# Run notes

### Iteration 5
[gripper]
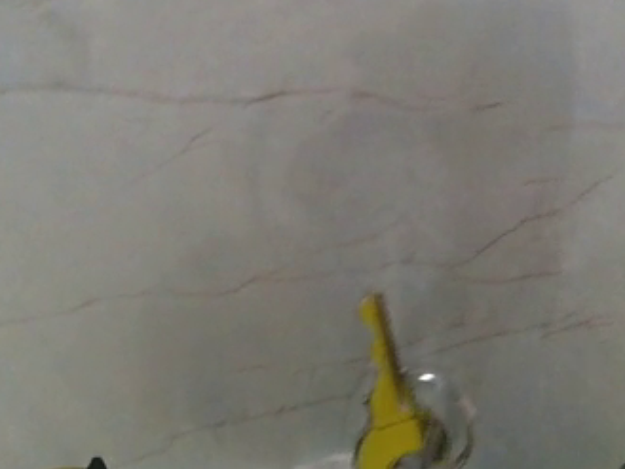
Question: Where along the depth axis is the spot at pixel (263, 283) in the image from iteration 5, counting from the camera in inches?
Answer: 4.1 inches


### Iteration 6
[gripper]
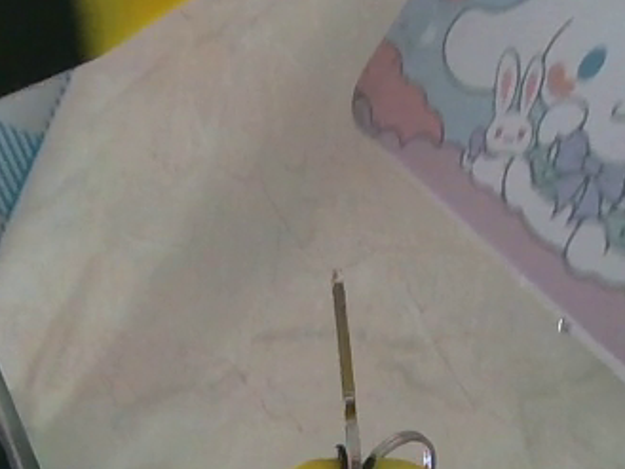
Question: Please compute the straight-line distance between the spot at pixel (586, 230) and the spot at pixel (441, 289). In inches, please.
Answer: 5.0 inches

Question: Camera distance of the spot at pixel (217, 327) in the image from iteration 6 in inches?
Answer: 14.9 inches

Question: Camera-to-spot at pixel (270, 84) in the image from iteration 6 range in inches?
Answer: 16.1 inches


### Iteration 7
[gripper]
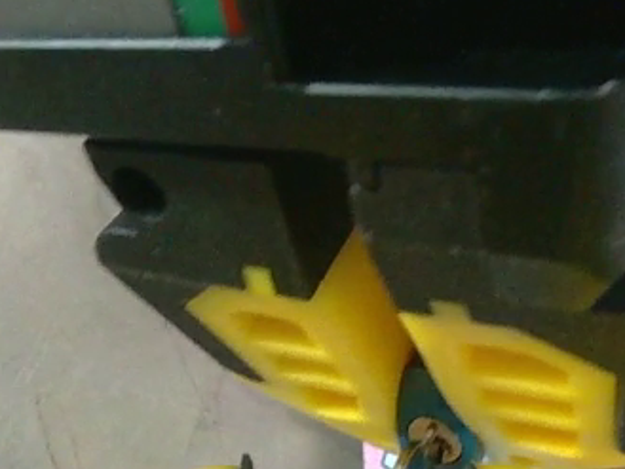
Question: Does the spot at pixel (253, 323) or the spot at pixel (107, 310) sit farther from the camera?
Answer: The spot at pixel (107, 310)

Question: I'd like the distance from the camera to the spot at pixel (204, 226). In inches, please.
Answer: 2.8 inches

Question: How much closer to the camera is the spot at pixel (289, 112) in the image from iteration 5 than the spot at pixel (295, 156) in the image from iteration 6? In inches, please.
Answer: 10.7 inches

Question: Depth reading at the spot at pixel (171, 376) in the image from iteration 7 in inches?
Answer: 6.6 inches

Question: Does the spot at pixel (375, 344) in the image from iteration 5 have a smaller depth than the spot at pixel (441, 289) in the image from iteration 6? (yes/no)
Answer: Yes

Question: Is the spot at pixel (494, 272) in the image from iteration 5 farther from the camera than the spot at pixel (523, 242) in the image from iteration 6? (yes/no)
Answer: No

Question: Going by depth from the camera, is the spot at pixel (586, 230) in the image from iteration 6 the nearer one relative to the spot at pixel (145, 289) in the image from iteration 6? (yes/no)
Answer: Yes

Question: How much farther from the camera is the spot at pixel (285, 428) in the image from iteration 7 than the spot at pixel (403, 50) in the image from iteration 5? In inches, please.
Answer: 3.2 inches

